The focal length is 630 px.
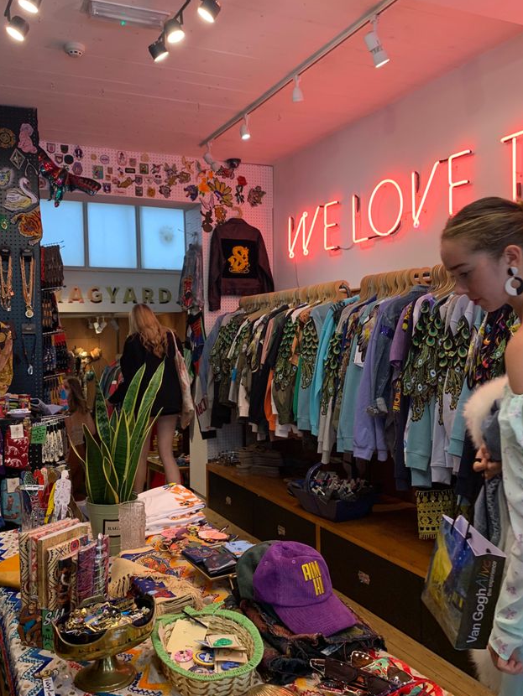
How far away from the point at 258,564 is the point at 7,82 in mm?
3759

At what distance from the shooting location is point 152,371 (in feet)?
16.5

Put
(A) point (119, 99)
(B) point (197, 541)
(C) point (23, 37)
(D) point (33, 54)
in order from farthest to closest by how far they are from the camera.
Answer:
(A) point (119, 99) > (D) point (33, 54) > (C) point (23, 37) > (B) point (197, 541)

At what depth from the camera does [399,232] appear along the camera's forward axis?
447cm

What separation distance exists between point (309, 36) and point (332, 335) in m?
1.77

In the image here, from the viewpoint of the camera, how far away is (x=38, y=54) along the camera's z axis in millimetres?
3654

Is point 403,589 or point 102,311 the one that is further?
point 102,311

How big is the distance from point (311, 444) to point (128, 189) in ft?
9.18

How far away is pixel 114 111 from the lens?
460 centimetres

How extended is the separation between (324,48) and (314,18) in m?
0.36

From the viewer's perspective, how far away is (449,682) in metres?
2.80

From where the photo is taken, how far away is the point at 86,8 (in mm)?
3142

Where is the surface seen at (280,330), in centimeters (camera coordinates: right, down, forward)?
(14, -13, 461)

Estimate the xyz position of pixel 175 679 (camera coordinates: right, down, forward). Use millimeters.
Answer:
(-173, 662, 1261)

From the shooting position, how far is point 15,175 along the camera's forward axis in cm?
457

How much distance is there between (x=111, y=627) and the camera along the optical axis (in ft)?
4.20

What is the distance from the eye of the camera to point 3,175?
14.8ft

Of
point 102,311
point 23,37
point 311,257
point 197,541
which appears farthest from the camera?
point 102,311

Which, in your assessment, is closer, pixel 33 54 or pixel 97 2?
pixel 97 2

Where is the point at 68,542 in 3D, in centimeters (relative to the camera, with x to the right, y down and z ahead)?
(-46, 46, 149)

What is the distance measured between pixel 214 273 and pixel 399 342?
2.86 m

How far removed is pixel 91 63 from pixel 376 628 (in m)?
3.61

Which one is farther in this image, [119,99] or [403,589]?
[119,99]
